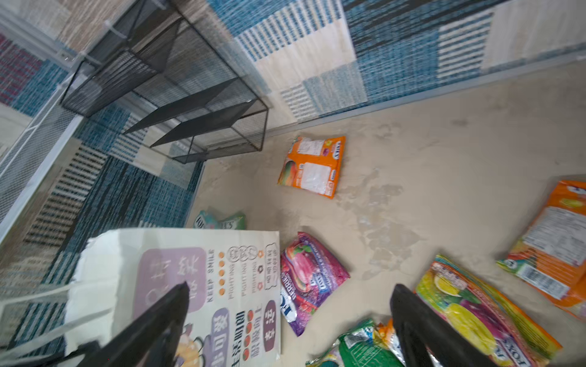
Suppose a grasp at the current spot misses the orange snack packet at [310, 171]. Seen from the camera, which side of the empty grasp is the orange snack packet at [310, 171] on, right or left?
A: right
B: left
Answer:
A
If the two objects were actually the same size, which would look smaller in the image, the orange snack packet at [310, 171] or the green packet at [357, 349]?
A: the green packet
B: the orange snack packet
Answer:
B
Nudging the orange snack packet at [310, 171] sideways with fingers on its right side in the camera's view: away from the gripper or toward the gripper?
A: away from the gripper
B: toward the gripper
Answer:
B
